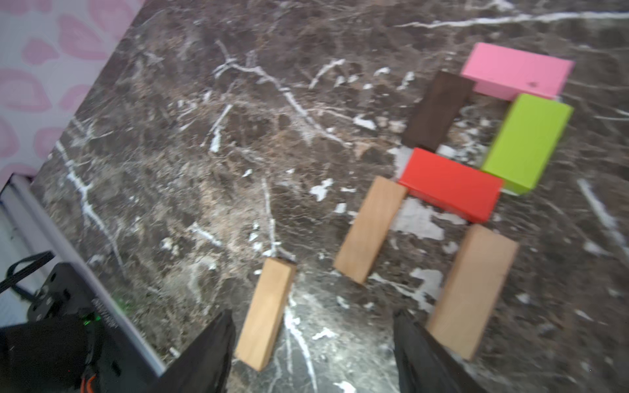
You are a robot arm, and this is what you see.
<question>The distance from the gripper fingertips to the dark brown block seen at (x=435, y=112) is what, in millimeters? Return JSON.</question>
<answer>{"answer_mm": 164}</answer>
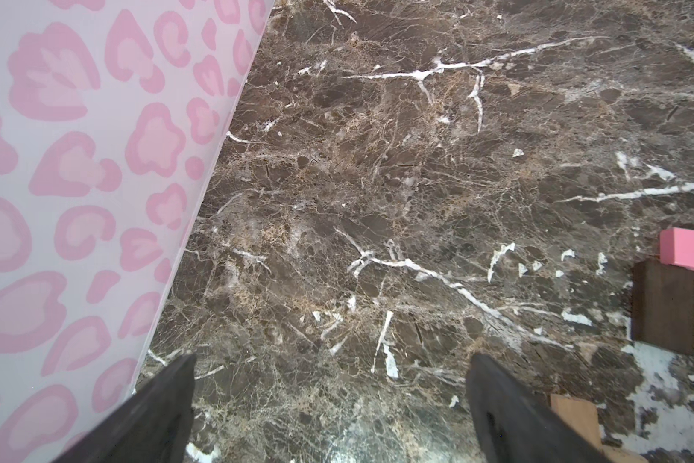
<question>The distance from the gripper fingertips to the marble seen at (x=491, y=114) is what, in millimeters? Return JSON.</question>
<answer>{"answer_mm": 319}</answer>
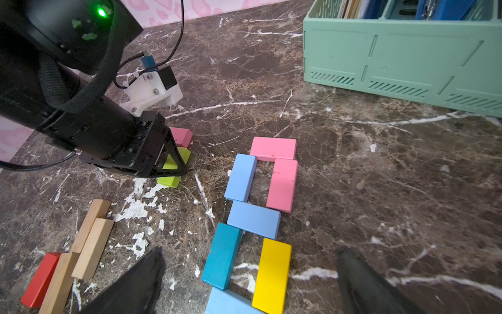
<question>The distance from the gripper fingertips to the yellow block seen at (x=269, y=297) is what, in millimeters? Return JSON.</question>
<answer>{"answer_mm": 111}</answer>
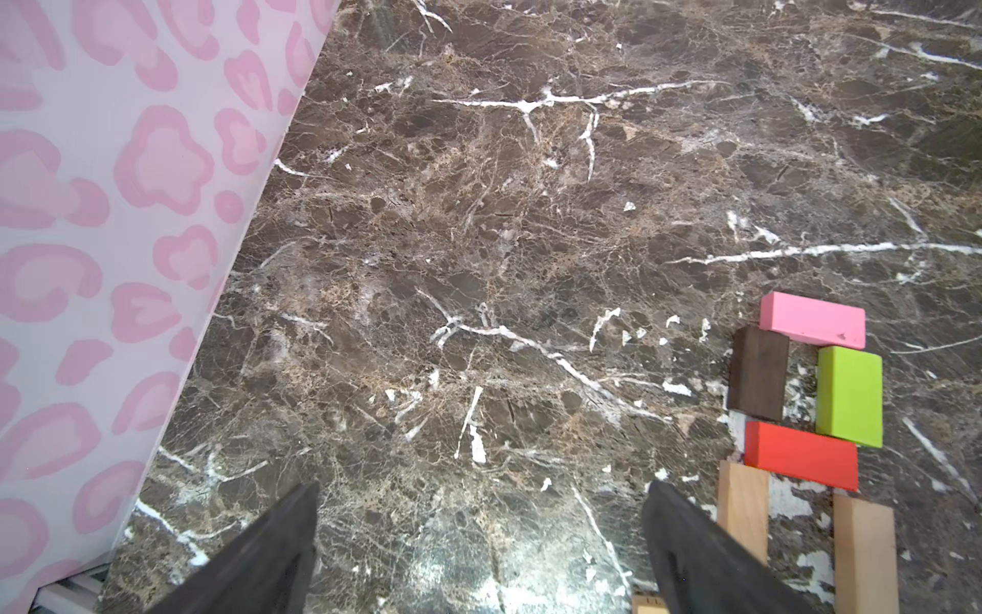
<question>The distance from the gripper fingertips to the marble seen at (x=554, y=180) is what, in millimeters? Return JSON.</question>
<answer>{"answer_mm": 291}</answer>
